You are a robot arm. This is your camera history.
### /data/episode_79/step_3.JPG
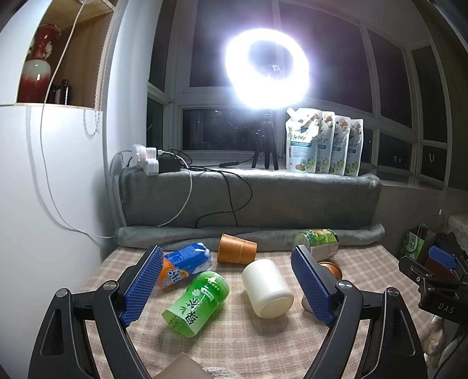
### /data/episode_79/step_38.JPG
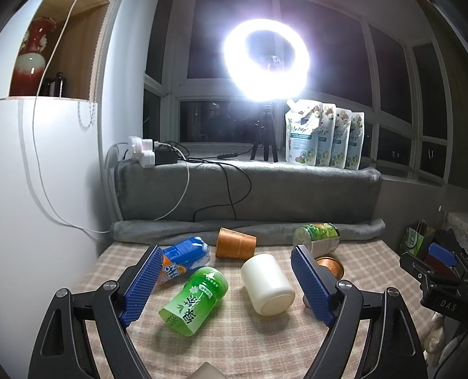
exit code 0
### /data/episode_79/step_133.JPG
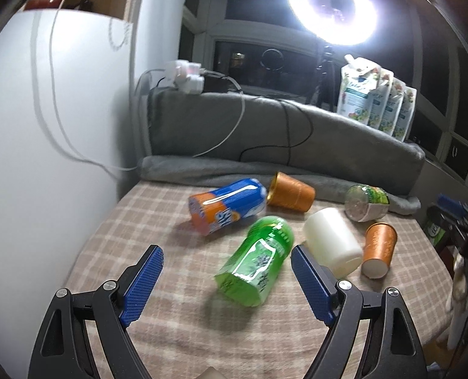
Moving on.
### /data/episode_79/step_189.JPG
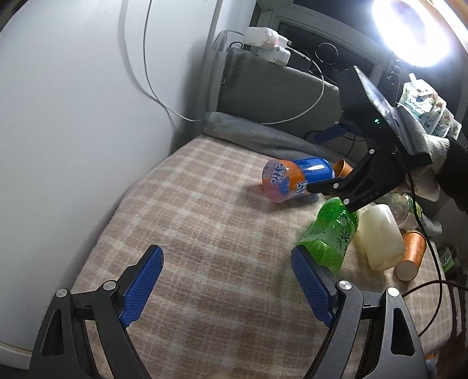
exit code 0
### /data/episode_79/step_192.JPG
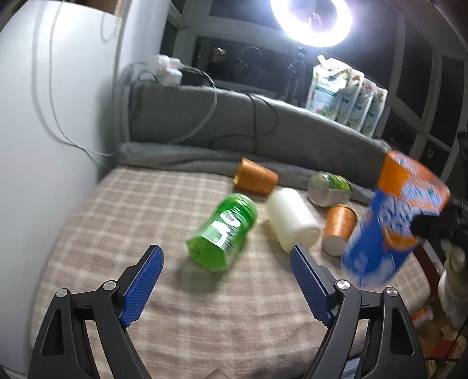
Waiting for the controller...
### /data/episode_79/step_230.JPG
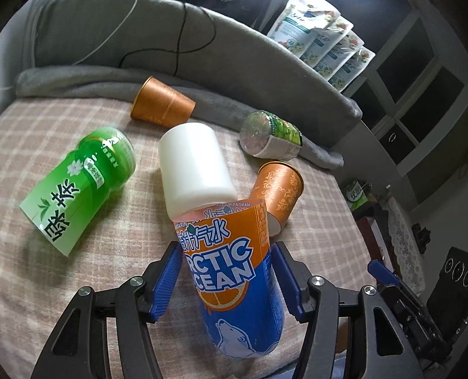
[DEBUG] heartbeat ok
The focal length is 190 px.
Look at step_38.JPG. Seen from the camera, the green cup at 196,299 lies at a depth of 23.1 centimetres.
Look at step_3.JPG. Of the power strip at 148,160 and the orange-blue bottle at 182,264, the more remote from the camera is the power strip.
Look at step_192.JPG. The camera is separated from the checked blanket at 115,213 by 27.7 centimetres.
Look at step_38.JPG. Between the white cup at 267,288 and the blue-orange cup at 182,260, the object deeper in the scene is the blue-orange cup.
